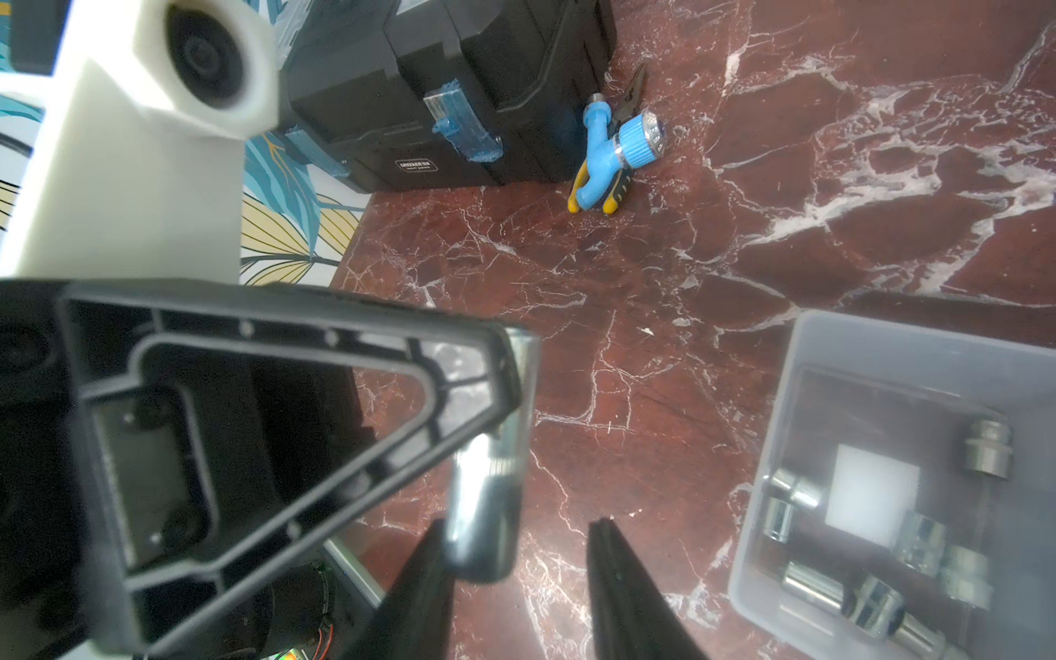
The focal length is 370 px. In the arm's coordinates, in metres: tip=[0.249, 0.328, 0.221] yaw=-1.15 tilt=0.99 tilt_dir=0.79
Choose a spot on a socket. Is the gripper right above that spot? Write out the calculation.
Socket: pixel (492, 486)
Where the gripper would land: (520, 536)
Offset right in the picture ≈ 0.008 m, after correcting for the viewing angle (in raw pixels, the point is left of the landing spot)
Offset up in the picture ≈ 0.010 m
Picture right, in the arm's axes = (cos(yaw), sin(yaw)) = (cos(-1.15), sin(-1.15)) = (0.408, -0.913)
Picture up, in the arm's axes = (-sin(yaw), cos(yaw)) = (0.913, 0.408)
Move = offset right * picture right + offset up * picture up = 0.008 * (0.408, -0.913) + 0.010 * (0.913, 0.408) = (0.012, -0.003) m
Goal = tip + move = (0.249, 0.328) + (0.012, -0.003) = (0.261, 0.325) m
Distance to move = sqrt(0.012^2 + (-0.003)^2) = 0.012 m
Lined up (within 0.02 m)? 0.012 < 0.02, so yes
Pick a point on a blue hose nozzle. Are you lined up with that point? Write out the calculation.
Blue hose nozzle: pixel (614, 151)
Where the gripper would land: (520, 536)
Offset right in the picture ≈ 0.009 m
Offset up in the picture ≈ 0.274 m
Picture right, in the arm's axes = (cos(yaw), sin(yaw)) = (cos(-1.15), sin(-1.15)) = (0.408, -0.913)
Picture up, in the arm's axes = (-sin(yaw), cos(yaw)) = (0.913, 0.408)
Move = offset right * picture right + offset up * picture up = 0.009 * (0.408, -0.913) + 0.274 * (0.913, 0.408) = (0.254, 0.104) m
Goal = tip + move = (0.249, 0.328) + (0.254, 0.104) = (0.503, 0.432) m
Distance to move = sqrt(0.254^2 + 0.104^2) = 0.274 m
Lined up (within 0.02 m)? 0.274 >= 0.02, so no
